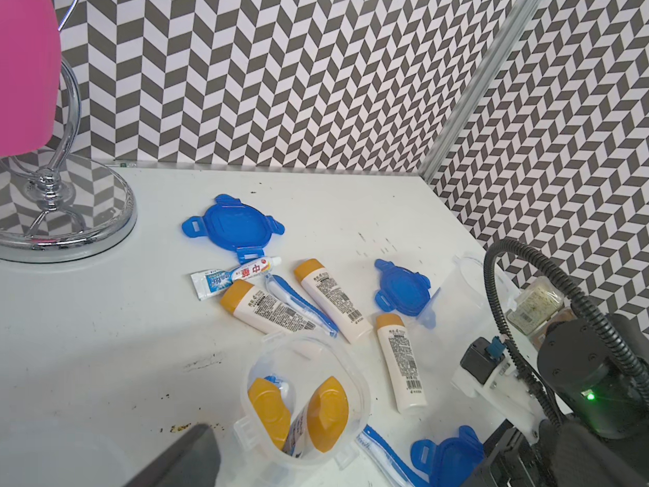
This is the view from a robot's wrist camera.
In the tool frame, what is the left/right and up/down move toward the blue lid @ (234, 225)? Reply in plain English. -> The sideways and vertical offset from the gripper's axis to the blue lid @ (234, 225) is 181 mm to the left and 109 mm down.
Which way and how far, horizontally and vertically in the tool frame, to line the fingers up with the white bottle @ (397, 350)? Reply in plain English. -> In the gripper's own frame, pointing the fingers straight at the white bottle @ (397, 350) calls for a shift of 32 mm to the right and 223 mm down.
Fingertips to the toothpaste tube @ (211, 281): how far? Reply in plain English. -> Straight-line range from the fingertips to the toothpaste tube @ (211, 281): 344 mm.
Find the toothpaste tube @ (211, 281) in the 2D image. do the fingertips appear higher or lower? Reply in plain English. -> In the 2D image, the fingertips appear lower than the toothpaste tube @ (211, 281).
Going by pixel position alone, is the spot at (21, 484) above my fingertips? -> No.
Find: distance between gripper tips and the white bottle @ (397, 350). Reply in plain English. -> The gap between the jaw tips and the white bottle @ (397, 350) is about 345 mm.
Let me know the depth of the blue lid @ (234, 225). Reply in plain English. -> The estimated depth of the blue lid @ (234, 225) from the camera is 462 mm.
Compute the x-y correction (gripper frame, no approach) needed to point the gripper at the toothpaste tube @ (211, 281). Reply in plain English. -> The alignment correction needed for the toothpaste tube @ (211, 281) in the gripper's frame is 179 mm to the left and 131 mm down.
